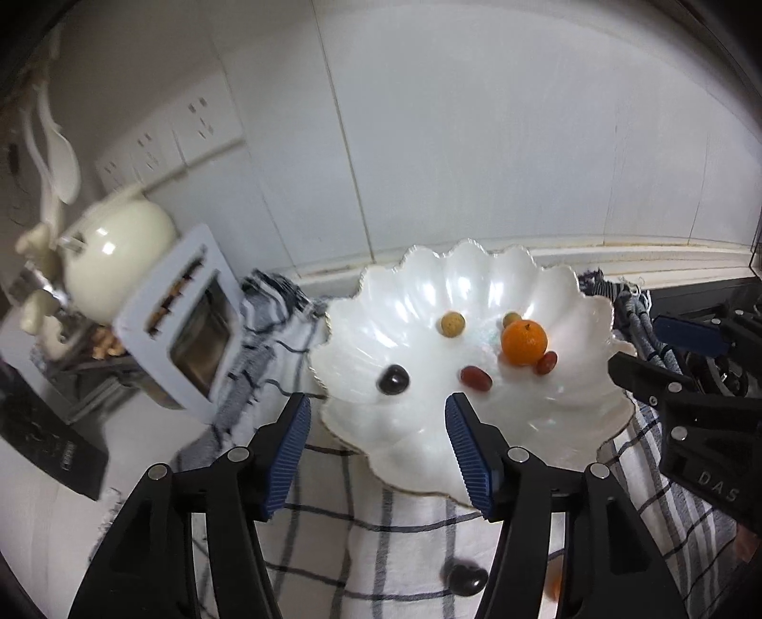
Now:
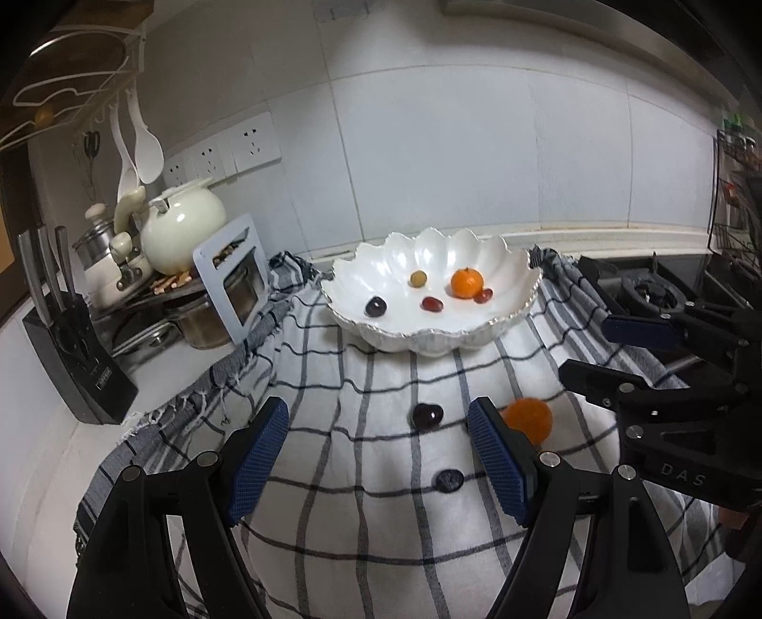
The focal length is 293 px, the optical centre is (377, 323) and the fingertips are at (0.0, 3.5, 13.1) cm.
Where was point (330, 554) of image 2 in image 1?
out of view
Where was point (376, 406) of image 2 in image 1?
[399, 551]
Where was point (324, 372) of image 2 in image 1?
[324, 486]
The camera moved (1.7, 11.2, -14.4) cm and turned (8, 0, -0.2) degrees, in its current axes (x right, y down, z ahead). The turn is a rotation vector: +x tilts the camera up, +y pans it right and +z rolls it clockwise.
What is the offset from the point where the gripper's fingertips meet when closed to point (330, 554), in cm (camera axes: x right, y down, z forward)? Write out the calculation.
Match in image 1: out of view, so can't triangulate
Estimated depth ≈ 17.1 cm
Right of the camera ≈ -3.6 cm
Down from the camera ≈ 17.8 cm
Offset = (right, down, depth) − fingertips = (-3.6, 17.8, 17.1) − (0.0, 3.5, 13.1) = (-3.6, 14.3, 4.0) cm
Between the fingers? no
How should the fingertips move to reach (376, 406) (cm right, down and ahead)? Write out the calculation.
Match in image 1: (399, 551)
Lens distortion: too large to triangulate
Estimated depth ≈ 29.0 cm
Right of the camera ≈ -0.1 cm
Down from the camera ≈ 8.4 cm
Offset = (right, down, depth) − fingertips = (-0.1, 8.4, 29.0) − (0.0, 3.5, 13.1) = (-0.1, 4.9, 15.9) cm
Between the fingers? no
